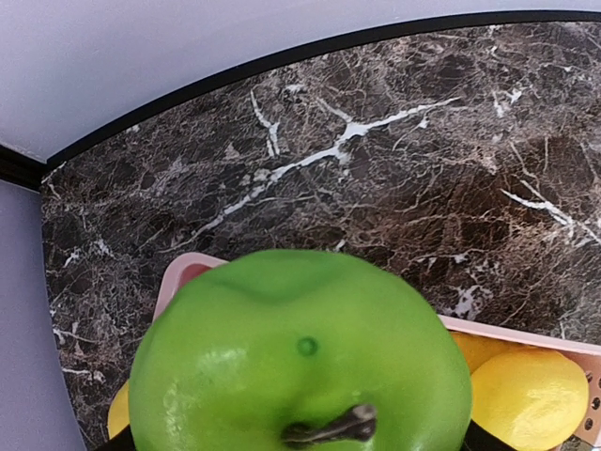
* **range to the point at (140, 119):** 30.0 cm
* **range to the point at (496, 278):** 21.1 cm
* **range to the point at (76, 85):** 24.4 cm
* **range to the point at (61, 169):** 30.6 cm
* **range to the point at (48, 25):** 17.0 cm
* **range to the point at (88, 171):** 29.5 cm
